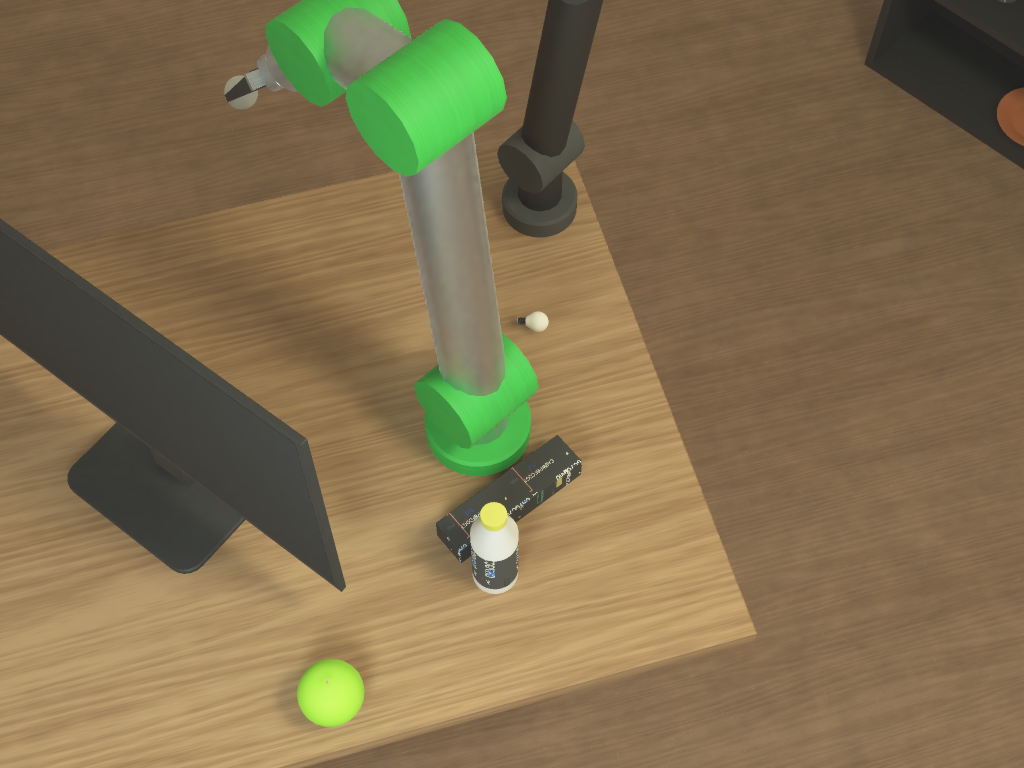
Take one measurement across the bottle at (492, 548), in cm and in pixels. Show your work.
Real size ~ 5.2 cm
Edge pixels: (471, 548), (517, 548)
Size in the image = 517 - 471 = 46 px
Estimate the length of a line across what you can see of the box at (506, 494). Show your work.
Real size ~ 5.5 cm
Edge pixels: (496, 480), (522, 516)
Size in the image = sqrt((522 - 496)**2 + (516 - 480)**2) = 44 px
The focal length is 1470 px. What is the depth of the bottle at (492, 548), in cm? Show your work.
Distance = focal length * real size / size in the image = 1470 * 5.2 / 46 = 166.2 cm
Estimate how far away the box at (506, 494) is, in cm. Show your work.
Distance = focal length * real size / size in the image = 1470 * 5.5 / 44 = 183.8 cm
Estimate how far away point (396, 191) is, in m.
2.068
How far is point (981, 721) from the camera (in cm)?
244.0
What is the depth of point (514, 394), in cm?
175.8
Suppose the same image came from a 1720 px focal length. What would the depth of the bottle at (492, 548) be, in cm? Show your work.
Distance = focal length * real size / size in the image = 1720 * 5.2 / 46 = 194.4 cm
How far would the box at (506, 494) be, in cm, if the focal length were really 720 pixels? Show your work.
Distance = focal length * real size / size in the image = 720 * 5.5 / 44 = 90.0 cm
